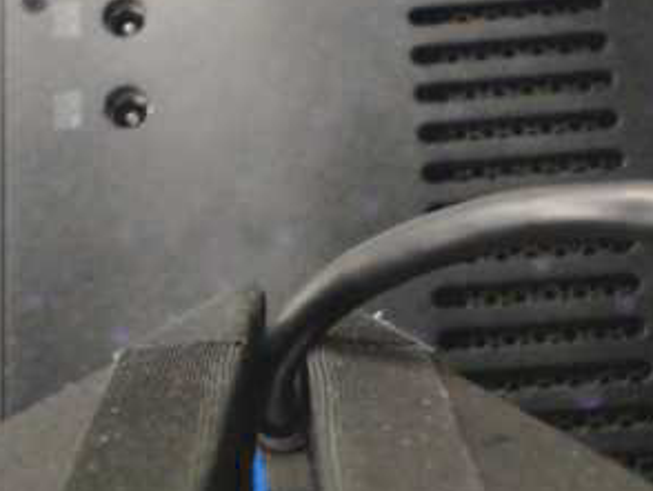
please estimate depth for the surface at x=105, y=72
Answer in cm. Approximately 21.1 cm.
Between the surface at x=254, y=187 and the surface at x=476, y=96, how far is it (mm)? Somewhere around 35 mm.
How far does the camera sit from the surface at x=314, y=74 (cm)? The camera is 20.9 cm from the surface at x=314, y=74.
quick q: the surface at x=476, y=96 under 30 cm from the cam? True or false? True.
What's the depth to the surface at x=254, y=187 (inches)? Around 8.1 in.
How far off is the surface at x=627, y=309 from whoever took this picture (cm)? 19.9 cm or so.
